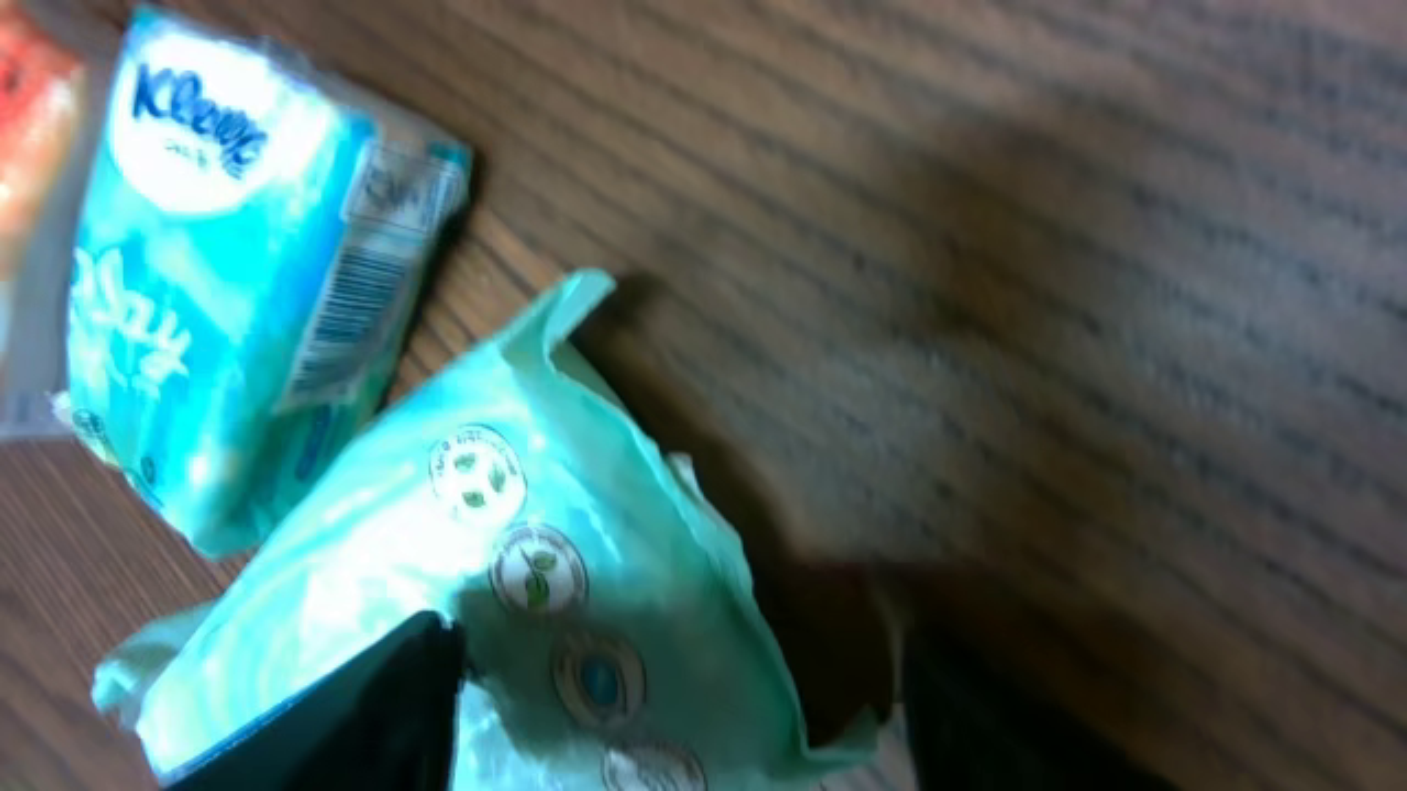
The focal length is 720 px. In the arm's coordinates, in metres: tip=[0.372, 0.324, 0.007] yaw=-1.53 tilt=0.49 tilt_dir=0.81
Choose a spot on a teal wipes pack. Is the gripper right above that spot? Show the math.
Teal wipes pack: at (275, 190)
Where the gripper would land: (695, 654)
Gap right in the image ≈ -0.058 m
Gap up in the image ≈ 0.061 m
Image right, in the arm's axes = (cos(yaw), sin(yaw)) = (cos(-1.53), sin(-1.53)) = (0.041, -0.999)
Image up, in the arm's axes = (-sin(yaw), cos(yaw)) = (0.999, 0.041)
Move = gap right × image right + gap up × image up = -0.058 × (0.041, -0.999) + 0.061 × (0.999, 0.041) = (0.059, 0.060) m
Target = tip + move = (0.372, 0.324) + (0.059, 0.060) = (0.431, 0.384) m
Length of the move = √(0.059² + 0.060²) = 0.084 m
Lined up (within 0.02 m)? 0.084 ≥ 0.02, so no
